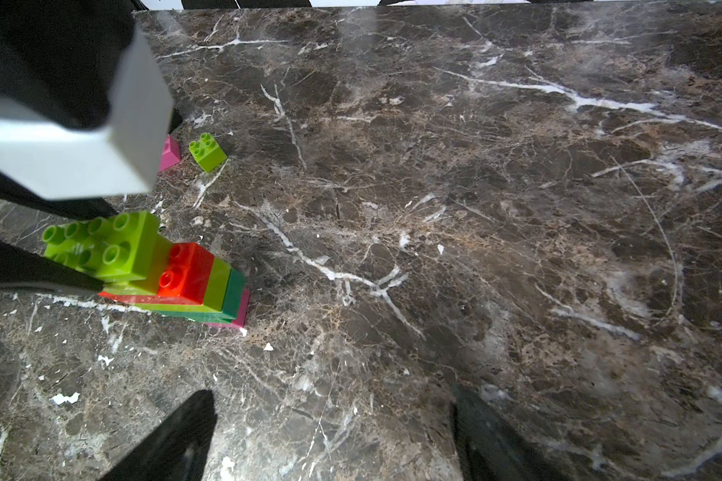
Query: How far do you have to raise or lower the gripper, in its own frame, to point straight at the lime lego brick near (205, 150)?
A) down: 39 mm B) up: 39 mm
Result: B) up: 39 mm
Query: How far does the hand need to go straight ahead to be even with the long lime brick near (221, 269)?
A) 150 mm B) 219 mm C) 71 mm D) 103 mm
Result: D) 103 mm
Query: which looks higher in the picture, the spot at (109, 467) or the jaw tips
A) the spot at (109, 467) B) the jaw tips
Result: B) the jaw tips
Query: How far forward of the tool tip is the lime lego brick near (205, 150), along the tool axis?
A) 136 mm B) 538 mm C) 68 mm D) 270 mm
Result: D) 270 mm
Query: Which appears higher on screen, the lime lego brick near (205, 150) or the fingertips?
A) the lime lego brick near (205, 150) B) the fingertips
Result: A) the lime lego brick near (205, 150)
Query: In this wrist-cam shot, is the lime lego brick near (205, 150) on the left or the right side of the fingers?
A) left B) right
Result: A) left
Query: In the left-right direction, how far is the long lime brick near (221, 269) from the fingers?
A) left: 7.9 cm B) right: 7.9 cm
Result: A) left: 7.9 cm
